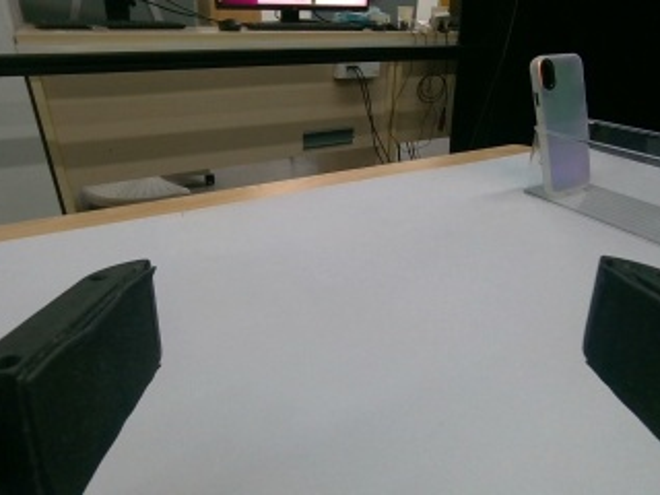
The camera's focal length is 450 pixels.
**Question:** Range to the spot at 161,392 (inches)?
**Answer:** 9.0 inches or so.

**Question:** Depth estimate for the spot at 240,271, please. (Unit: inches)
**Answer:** Looks like 13.4 inches.

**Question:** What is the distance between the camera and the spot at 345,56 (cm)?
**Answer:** Somewhere near 123.7 centimetres.

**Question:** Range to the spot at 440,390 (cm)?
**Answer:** About 23.4 centimetres from the camera.

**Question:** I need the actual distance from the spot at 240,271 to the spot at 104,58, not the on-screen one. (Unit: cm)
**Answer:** About 87.9 centimetres, straight-line.

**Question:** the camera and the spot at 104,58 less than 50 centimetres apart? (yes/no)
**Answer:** no

